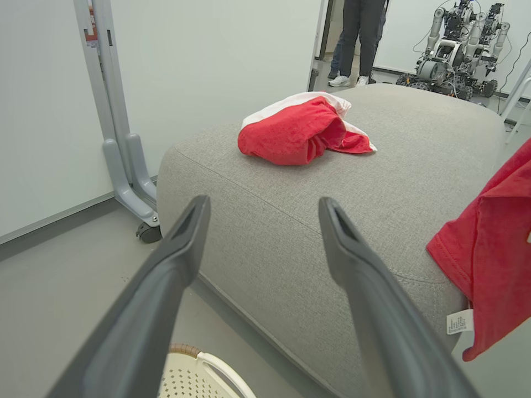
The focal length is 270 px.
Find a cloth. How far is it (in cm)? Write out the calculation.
Location: (298, 127)
Edge pixels: (237, 140), (344, 121)
Span in pixels = √((344 - 237)² + (140 - 121)²) = 109 px
Actual span ≈ 16.2 cm
Depth = focal length × actual span / span in pixels = 270 × 16.2 / 109 = 40.1 cm
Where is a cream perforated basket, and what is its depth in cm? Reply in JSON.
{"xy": [198, 376], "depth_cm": 38.4}
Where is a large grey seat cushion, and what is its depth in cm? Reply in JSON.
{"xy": [402, 188], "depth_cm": 38.7}
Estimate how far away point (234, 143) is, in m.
0.481
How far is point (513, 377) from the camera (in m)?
0.494
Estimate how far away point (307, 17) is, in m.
1.195
